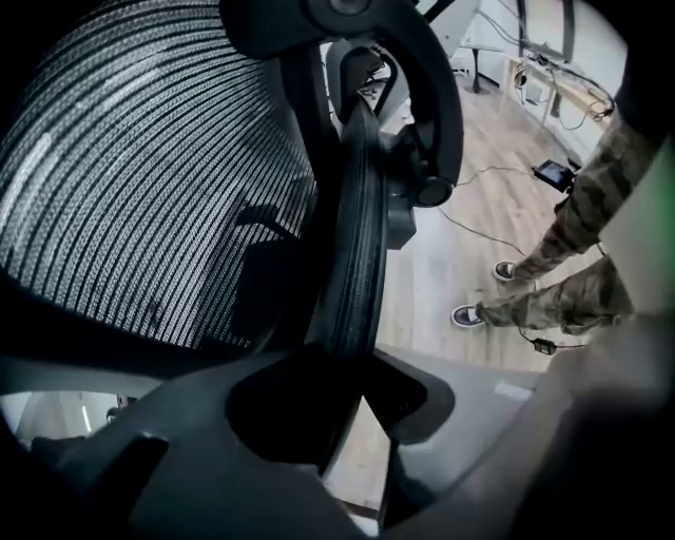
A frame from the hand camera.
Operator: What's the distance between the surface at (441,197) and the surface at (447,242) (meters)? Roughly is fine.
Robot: Approximately 0.92 meters
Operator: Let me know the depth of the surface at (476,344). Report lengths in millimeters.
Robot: Approximately 614 millimeters
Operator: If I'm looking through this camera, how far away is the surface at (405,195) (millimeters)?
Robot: Approximately 125 millimeters
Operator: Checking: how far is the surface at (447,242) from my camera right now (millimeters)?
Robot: Approximately 837 millimeters
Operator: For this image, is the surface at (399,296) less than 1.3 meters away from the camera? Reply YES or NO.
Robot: YES
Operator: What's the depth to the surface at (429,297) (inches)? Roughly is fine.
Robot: Approximately 31 inches
